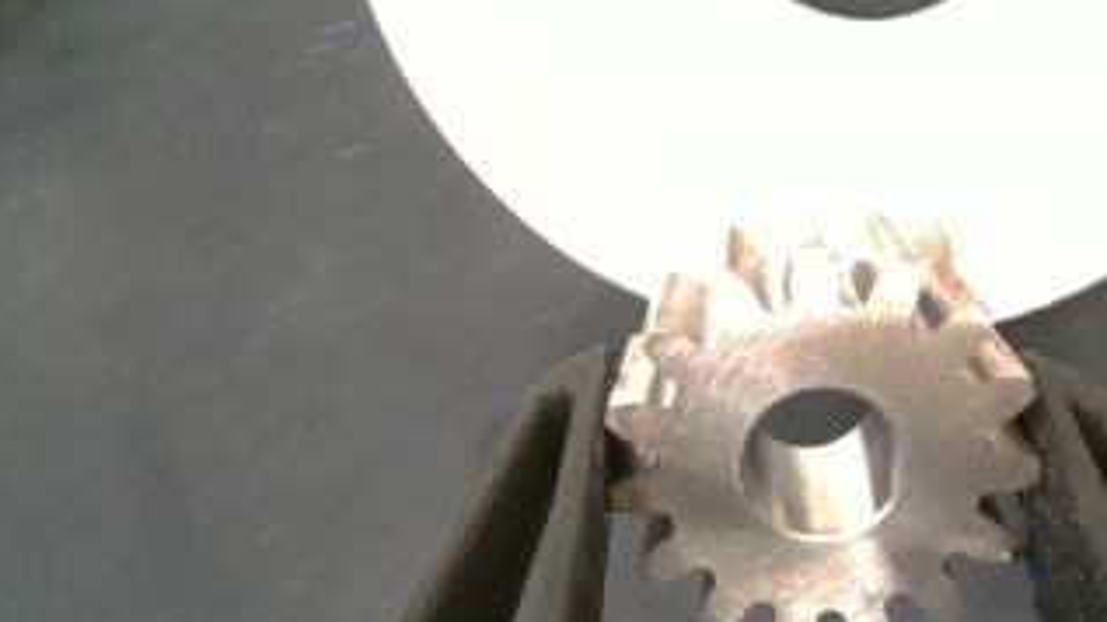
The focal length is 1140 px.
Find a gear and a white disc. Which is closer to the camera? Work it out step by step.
Gear: at (822, 511), depth: about 11.8 cm
White disc: at (1038, 117), depth: about 15.6 cm
Compare the depths: 11.8 < 15.6
Answer: gear
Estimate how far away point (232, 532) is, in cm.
17.9
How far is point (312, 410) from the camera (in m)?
0.174
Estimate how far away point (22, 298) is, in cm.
16.9
